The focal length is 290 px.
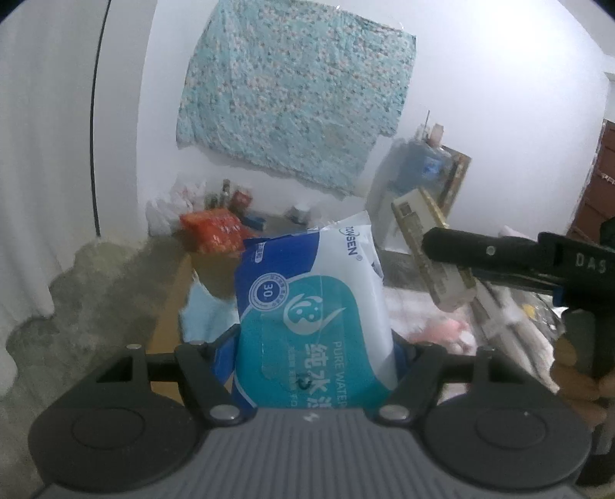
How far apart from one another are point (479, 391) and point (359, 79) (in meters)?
1.878

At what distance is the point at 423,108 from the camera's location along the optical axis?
62.24 inches

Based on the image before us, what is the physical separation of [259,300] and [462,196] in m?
2.163

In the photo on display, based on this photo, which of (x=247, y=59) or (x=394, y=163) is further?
(x=394, y=163)

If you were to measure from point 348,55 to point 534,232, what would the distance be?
2.180 m

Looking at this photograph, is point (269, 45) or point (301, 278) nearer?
point (301, 278)

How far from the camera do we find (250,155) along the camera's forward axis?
68.18 inches

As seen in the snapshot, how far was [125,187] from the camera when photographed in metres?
1.179

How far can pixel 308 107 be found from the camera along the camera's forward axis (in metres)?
1.598

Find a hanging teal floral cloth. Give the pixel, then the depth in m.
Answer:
[296, 96], 1.555 m

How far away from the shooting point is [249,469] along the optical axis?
0.136ft

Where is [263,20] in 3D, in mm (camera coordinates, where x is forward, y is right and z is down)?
(1248, -277, -1444)

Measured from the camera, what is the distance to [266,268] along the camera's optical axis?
122mm

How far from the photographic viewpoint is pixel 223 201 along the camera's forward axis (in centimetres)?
180.5

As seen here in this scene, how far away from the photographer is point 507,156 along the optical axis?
1.695 meters

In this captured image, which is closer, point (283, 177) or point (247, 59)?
point (247, 59)

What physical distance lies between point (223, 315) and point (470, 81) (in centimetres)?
204.8

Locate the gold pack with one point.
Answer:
[452, 285]

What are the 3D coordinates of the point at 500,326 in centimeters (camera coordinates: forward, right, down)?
(61.4, 49.8, 17.0)
